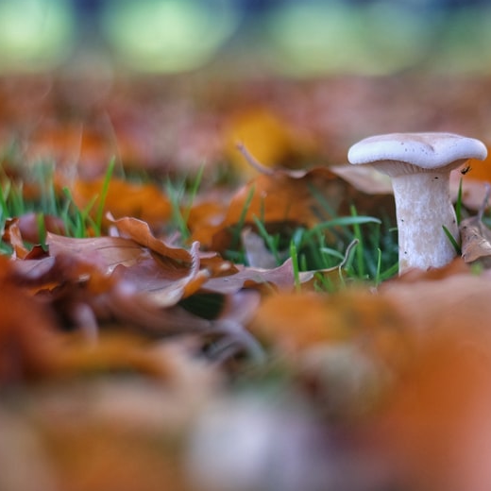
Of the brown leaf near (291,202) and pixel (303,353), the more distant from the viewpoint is the brown leaf near (291,202).
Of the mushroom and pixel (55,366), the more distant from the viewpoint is the mushroom.
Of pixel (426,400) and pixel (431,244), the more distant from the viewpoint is pixel (431,244).
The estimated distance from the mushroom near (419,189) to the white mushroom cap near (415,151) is 3.1 cm.
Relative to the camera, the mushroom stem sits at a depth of 54.5 cm.
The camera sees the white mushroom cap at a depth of 51.5 cm.
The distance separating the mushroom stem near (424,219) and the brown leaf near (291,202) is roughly 10.0 cm.
